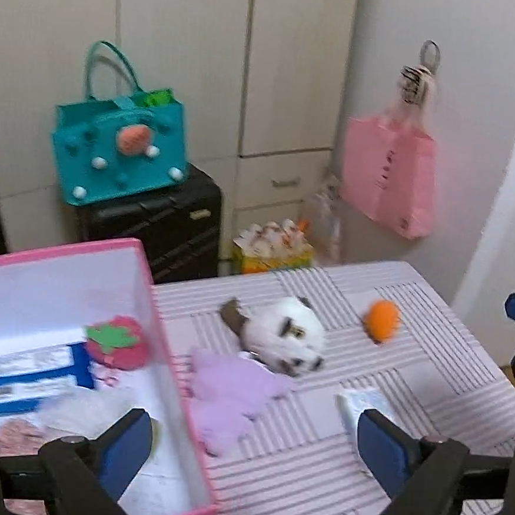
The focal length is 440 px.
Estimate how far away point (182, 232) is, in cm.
104.8
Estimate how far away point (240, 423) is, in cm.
37.4
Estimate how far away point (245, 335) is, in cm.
44.0
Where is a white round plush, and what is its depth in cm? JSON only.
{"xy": [285, 337], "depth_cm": 40.7}
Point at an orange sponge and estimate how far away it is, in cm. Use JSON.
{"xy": [384, 319], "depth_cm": 49.0}
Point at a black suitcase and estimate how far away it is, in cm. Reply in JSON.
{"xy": [178, 223], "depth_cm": 102.1}
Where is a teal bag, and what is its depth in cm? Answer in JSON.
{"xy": [122, 146], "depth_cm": 84.1}
